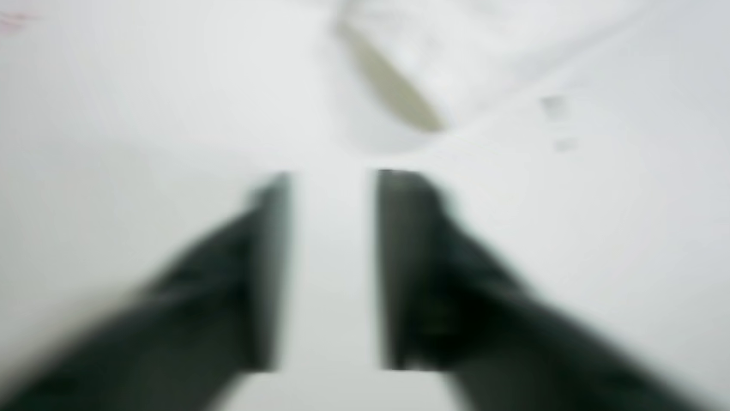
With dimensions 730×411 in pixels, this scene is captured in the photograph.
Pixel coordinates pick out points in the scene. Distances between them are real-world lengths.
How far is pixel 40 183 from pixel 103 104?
0.203 ft

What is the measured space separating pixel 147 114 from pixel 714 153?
0.825 feet

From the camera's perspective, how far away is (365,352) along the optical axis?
0.677ft

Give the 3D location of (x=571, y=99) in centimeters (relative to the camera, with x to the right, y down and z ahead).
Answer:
(8.0, -4.1, 18.6)

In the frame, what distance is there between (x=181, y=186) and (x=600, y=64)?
7.68 inches

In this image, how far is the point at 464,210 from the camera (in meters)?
0.196

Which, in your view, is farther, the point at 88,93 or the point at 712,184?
the point at 88,93

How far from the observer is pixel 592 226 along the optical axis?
184 millimetres

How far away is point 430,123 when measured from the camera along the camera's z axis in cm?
20.0

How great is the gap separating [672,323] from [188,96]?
0.235 metres

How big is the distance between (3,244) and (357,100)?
0.759ft

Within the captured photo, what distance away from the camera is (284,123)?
220 millimetres

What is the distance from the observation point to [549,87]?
0.616 feet

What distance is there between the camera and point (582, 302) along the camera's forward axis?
0.603 ft

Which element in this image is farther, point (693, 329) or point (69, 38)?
point (69, 38)

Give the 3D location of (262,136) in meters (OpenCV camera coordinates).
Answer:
(-0.049, -0.033, 0.223)

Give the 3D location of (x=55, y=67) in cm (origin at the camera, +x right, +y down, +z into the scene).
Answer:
(-17.6, -7.8, 26.0)

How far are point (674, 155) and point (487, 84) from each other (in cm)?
7.3

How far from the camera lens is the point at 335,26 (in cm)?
21.3

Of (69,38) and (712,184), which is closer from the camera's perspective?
(712,184)

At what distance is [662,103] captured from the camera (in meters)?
0.177
